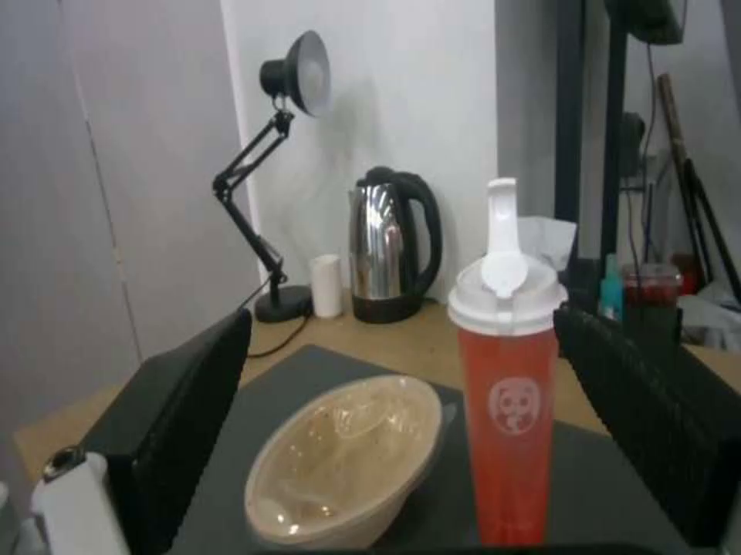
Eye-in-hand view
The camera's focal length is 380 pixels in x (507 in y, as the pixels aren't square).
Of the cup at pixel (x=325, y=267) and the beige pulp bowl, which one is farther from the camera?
Ranking the beige pulp bowl and the cup at pixel (x=325, y=267) by depth, the farther comes out as the cup.

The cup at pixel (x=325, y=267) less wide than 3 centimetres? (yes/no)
no

